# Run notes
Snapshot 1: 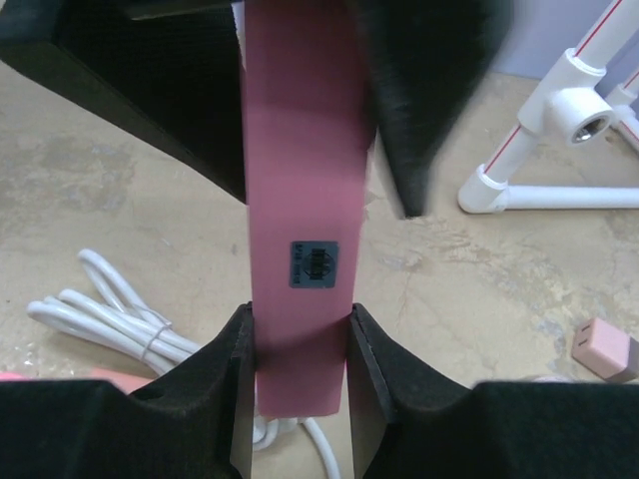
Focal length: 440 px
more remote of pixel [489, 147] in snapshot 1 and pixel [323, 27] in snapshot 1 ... Pixel [489, 147] in snapshot 1
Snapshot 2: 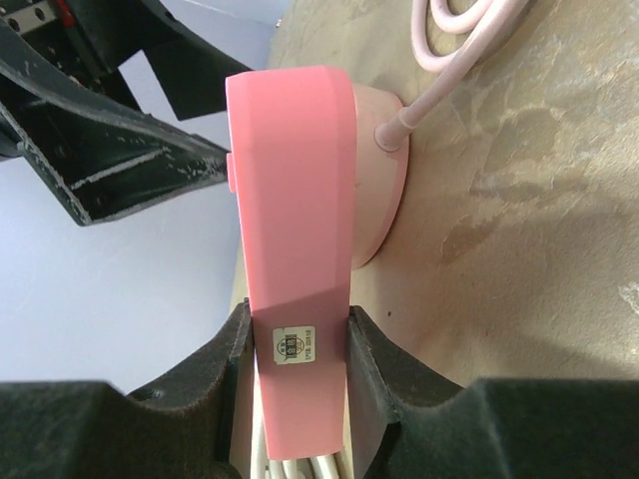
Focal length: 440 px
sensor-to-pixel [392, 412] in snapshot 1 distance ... 7.1 centimetres
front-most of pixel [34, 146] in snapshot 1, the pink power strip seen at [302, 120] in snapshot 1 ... The pink power strip seen at [302, 120] in snapshot 1
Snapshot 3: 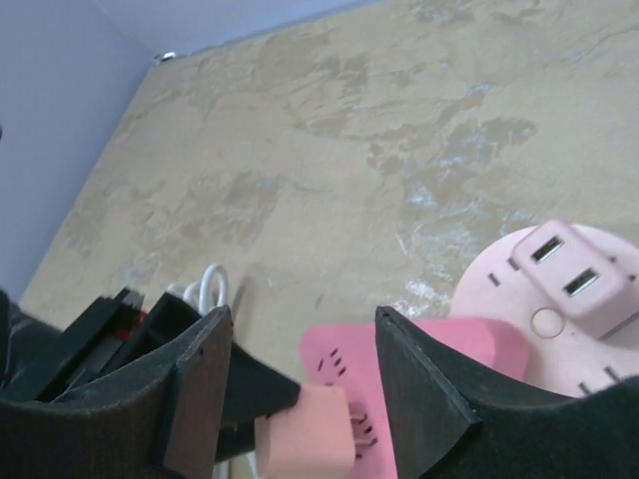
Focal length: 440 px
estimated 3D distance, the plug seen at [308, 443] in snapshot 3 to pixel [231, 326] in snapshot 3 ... 8.9 centimetres
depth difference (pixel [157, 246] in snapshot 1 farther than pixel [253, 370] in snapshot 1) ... 21.1 centimetres
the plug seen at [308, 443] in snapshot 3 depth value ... 19.9 centimetres
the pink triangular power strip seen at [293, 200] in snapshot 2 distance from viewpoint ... 10.9 centimetres
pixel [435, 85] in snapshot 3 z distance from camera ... 36.5 centimetres
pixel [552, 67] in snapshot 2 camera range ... 13.4 centimetres
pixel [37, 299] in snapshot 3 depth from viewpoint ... 54.7 centimetres
